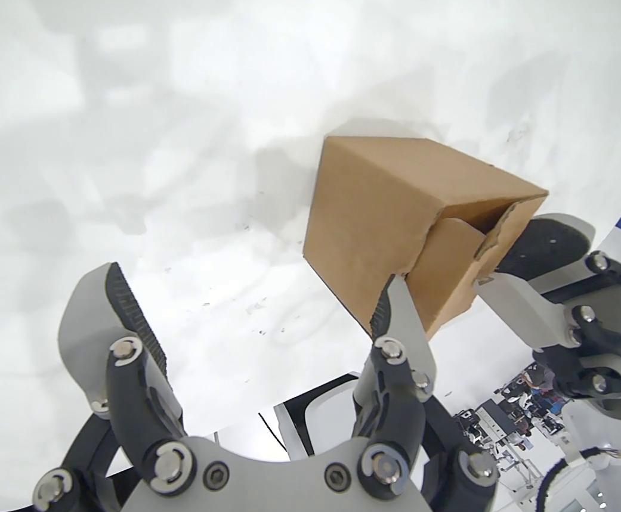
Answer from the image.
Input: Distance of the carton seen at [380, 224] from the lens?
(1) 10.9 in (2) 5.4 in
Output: (2)
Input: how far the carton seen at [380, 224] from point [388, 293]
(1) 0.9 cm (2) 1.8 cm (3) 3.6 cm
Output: (3)
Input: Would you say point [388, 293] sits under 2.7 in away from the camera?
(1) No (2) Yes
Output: (1)
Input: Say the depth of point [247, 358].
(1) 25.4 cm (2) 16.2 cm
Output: (1)
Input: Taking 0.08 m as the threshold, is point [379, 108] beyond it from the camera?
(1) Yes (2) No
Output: (1)
